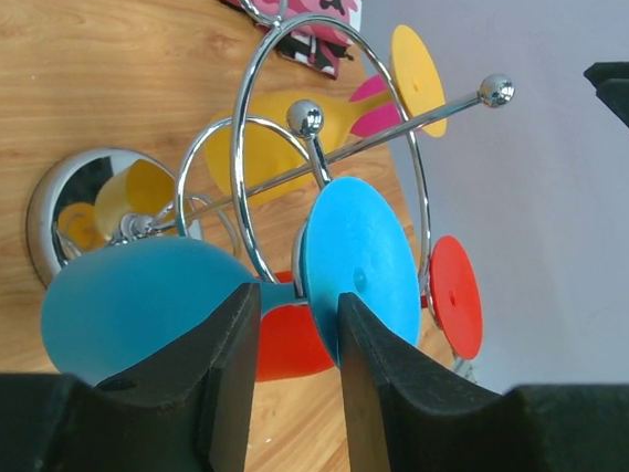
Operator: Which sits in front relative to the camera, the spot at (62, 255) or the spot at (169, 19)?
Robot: The spot at (62, 255) is closer.
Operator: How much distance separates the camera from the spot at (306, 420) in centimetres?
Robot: Depth: 51.4 cm.
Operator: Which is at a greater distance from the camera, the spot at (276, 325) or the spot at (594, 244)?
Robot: The spot at (594, 244) is deeper.
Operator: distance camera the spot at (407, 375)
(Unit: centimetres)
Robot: Maybe 8.0 cm.
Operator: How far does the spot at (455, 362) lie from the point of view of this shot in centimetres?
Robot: Depth: 86.5 cm.
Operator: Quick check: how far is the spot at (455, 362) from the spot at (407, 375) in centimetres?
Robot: Best guess: 84.6 cm.
